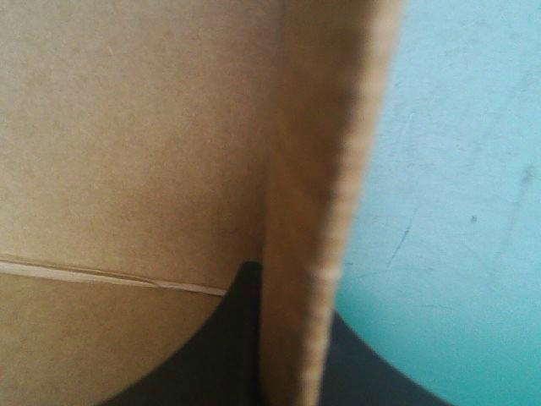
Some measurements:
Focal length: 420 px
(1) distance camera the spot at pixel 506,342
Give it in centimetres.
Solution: Looks like 24.6 centimetres.
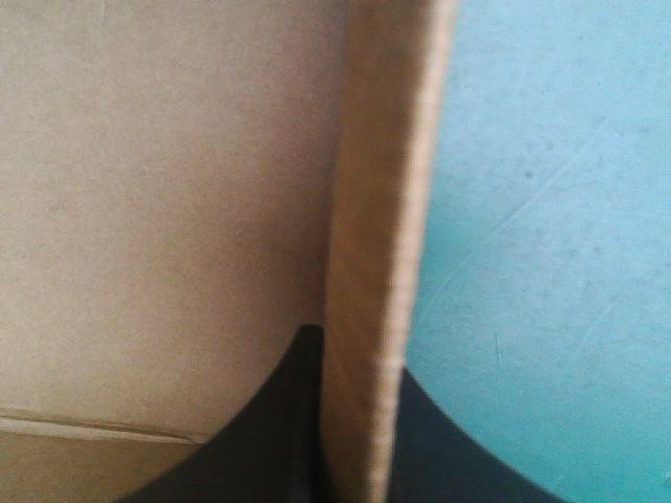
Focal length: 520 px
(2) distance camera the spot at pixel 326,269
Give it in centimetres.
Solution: Looks like 16.0 centimetres.
